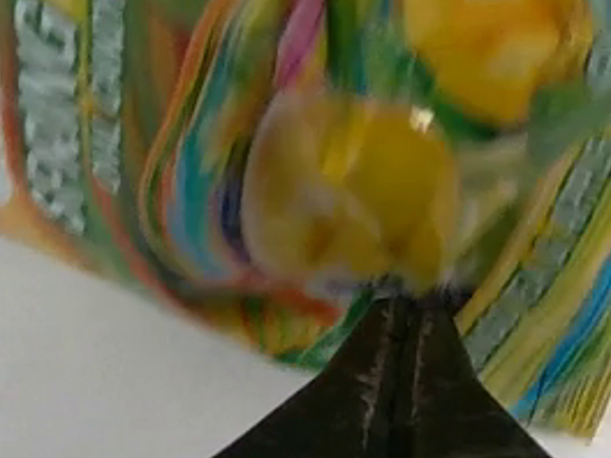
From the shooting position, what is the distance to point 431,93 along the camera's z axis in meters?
0.123

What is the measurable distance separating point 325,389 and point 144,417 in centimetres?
9.7

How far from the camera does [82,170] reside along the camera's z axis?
0.140 metres

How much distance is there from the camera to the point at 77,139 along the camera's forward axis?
0.452 feet

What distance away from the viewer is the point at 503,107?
12.2cm

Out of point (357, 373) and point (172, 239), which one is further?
point (172, 239)

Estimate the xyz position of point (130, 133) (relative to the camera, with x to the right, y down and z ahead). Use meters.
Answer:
(-0.024, -0.014, 0.134)

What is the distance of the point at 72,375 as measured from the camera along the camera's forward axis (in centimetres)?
19.6

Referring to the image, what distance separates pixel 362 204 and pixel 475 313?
0.026 metres

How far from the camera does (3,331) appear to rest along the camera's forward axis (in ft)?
0.648

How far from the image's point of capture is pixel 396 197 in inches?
5.07

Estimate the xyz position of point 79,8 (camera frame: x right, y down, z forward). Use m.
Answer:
(-0.030, -0.030, 0.127)

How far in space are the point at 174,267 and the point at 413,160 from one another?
0.042m

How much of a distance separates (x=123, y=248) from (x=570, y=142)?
0.230 feet

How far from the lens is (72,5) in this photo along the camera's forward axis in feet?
0.418

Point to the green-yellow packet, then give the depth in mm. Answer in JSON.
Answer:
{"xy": [420, 8], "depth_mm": 120}
